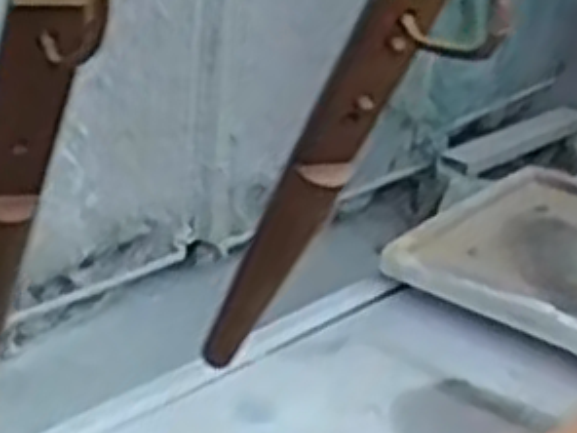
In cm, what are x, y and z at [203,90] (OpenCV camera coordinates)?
(-19.3, -28.6, 270.6)

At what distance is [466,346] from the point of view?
2251mm

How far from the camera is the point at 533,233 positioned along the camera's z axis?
107.87 inches

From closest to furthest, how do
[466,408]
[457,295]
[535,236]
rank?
[466,408]
[457,295]
[535,236]

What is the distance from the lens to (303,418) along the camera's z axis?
207.8 centimetres

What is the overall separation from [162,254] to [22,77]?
231.7 centimetres

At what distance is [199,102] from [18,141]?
7.123ft

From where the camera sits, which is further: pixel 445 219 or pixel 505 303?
pixel 445 219

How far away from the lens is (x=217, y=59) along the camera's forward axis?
2.692 m

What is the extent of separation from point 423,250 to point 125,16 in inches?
30.45

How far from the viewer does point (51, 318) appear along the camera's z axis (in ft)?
8.927

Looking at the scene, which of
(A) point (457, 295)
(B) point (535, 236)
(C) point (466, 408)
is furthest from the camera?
(B) point (535, 236)

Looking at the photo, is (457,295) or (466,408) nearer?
(466,408)

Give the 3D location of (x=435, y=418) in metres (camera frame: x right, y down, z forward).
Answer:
(0.253, 0.350, 2.105)

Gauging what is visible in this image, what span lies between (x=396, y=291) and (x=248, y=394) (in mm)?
400

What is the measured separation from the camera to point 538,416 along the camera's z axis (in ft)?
6.939

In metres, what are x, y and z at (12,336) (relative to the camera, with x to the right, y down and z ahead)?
(-0.619, 0.270, 2.630)

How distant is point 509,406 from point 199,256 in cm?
100.0

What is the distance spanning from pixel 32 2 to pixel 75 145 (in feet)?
6.480

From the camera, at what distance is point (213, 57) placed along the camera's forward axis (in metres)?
2.685

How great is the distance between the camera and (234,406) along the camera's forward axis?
6.955 feet

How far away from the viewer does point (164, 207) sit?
2718mm
